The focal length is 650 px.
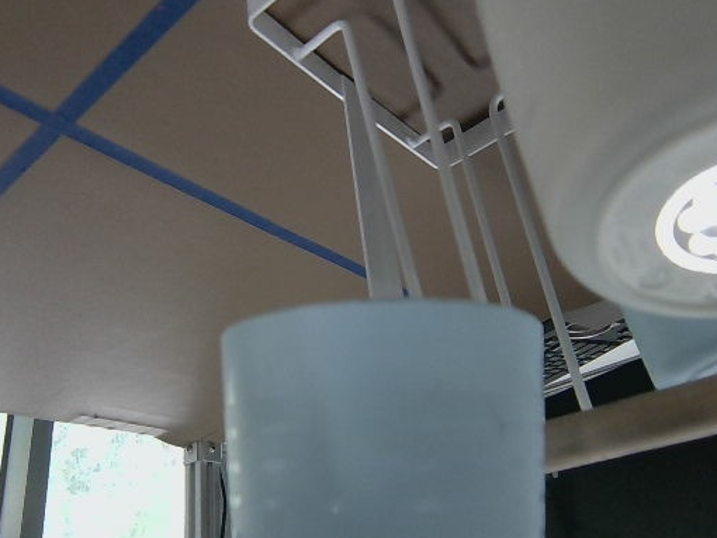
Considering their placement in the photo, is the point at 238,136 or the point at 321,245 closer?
the point at 238,136

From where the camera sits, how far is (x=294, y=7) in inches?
9.74

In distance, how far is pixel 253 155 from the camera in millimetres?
319

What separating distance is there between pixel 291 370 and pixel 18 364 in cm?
48.2

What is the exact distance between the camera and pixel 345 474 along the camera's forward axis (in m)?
0.100

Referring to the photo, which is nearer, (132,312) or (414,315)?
(414,315)

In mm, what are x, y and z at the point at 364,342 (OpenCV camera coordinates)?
(1, 12, 102)

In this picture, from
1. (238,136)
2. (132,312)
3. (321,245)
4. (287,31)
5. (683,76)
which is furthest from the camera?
(132,312)

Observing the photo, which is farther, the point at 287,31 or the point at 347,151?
the point at 347,151

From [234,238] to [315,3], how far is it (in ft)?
0.551

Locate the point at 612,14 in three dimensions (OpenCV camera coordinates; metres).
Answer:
(0.039, -0.039, 0.103)

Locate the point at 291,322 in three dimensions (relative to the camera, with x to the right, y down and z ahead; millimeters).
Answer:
(-11, 9, 106)

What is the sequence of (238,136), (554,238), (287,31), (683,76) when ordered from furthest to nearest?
1. (238,136)
2. (287,31)
3. (554,238)
4. (683,76)

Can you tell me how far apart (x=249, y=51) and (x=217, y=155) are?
67mm

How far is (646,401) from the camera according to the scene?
0.538ft

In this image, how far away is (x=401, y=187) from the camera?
14.08 inches

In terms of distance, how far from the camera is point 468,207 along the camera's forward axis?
38.1 cm

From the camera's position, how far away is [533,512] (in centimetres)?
11.4

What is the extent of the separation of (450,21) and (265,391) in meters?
0.202

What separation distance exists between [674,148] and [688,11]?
0.063 feet

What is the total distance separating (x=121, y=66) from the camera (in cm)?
26.2

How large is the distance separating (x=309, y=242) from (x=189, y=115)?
128 mm

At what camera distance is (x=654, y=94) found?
0.307 feet
